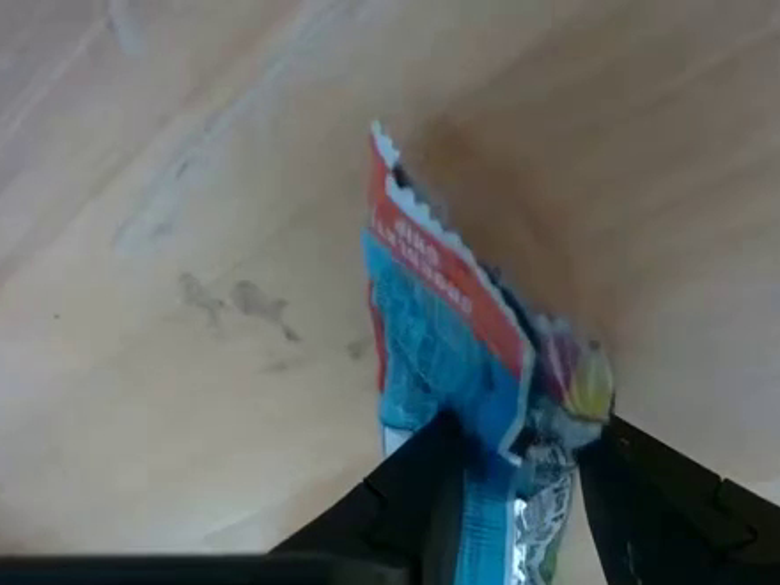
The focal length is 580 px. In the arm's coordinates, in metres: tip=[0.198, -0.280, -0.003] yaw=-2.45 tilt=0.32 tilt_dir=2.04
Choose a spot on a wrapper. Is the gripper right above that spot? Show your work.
Wrapper: pixel (502, 406)
Going straight down, the gripper lands at: (517, 425)
Error right in the picture ≈ -0.003 m
Error up in the picture ≈ 0.017 m
Picture right, in the arm's axes = (cos(yaw), sin(yaw)) = (cos(-2.45), sin(-2.45)) = (-0.770, -0.638)
Picture up, in the arm's axes = (-sin(yaw), cos(yaw)) = (0.638, -0.770)
Move = error right * picture right + error up * picture up = -0.003 * (-0.770, -0.638) + 0.017 * (0.638, -0.770) = (0.013, -0.011) m
Target = tip + move = (0.198, -0.280) + (0.013, -0.011) = (0.211, -0.291) m
Distance to move = sqrt(0.013^2 + (-0.011)^2) = 0.017 m
Lined up (within 0.02 m)? 0.017 < 0.02, so yes
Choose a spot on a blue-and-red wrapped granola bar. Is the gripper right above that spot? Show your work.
Blue-and-red wrapped granola bar: pixel (444, 304)
Going straight down, the gripper lands at: (517, 425)
Error right in the picture ≈ -0.013 m
Error up in the picture ≈ 0.031 m
Picture right, in the arm's axes = (cos(yaw), sin(yaw)) = (cos(-2.45), sin(-2.45)) = (-0.770, -0.638)
Picture up, in the arm's axes = (-sin(yaw), cos(yaw)) = (0.638, -0.770)
Move = error right * picture right + error up * picture up = -0.013 * (-0.770, -0.638) + 0.031 * (0.638, -0.770) = (0.030, -0.016) m
Target = tip + move = (0.198, -0.280) + (0.030, -0.016) = (0.228, -0.296) m
Distance to move = sqrt(0.030^2 + (-0.016)^2) = 0.034 m
Lined up (within 0.02 m)? 0.034 >= 0.02, so no
